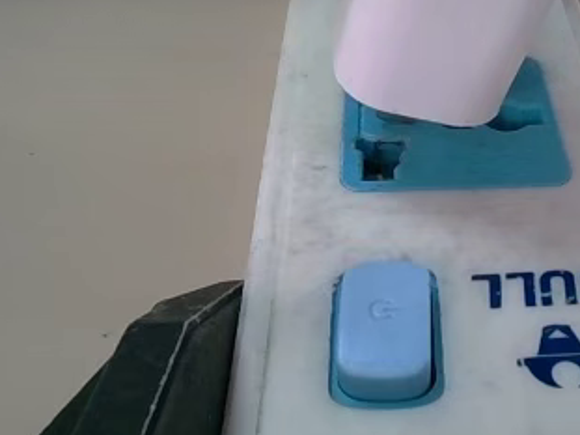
width of the pale blue switch at pixel (x=385, y=295) (centimetres): 1
